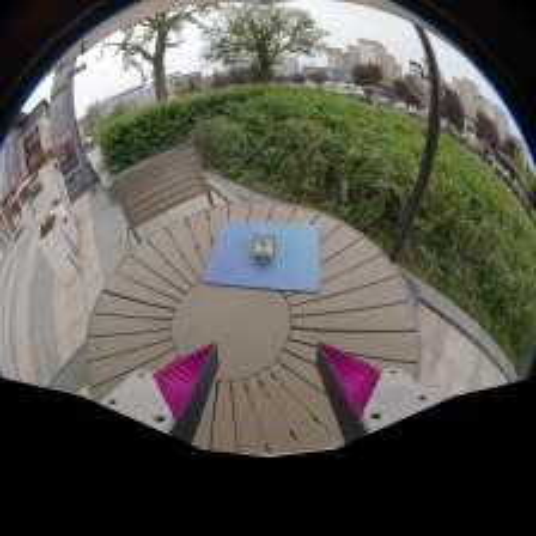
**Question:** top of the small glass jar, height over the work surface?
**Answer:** It reaches 1.5 inches.

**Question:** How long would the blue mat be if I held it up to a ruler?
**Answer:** I make the blue mat about 10.7 inches.

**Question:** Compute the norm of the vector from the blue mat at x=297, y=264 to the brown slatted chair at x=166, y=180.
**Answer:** The distance is about 33.9 inches.

